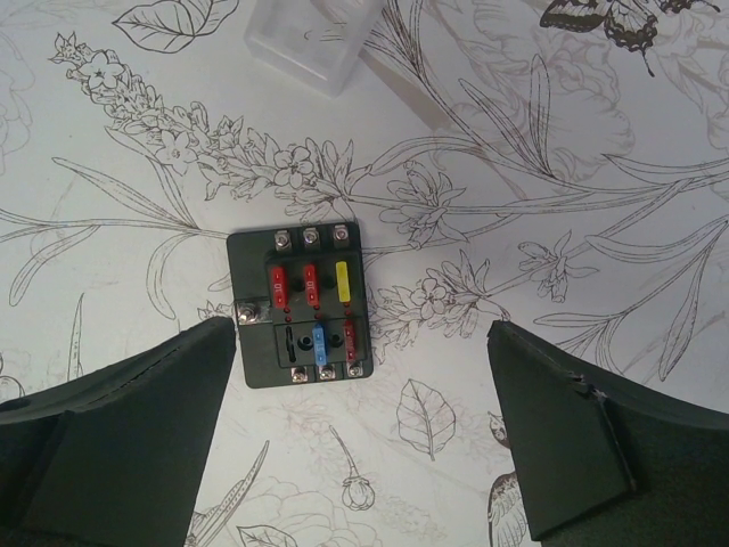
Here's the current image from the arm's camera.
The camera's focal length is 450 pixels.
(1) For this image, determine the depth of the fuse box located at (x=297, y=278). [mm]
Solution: Approximately 222 mm.
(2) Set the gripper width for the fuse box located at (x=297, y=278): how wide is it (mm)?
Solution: roughly 71 mm
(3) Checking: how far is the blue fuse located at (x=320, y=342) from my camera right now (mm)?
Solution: I'd say 217 mm.
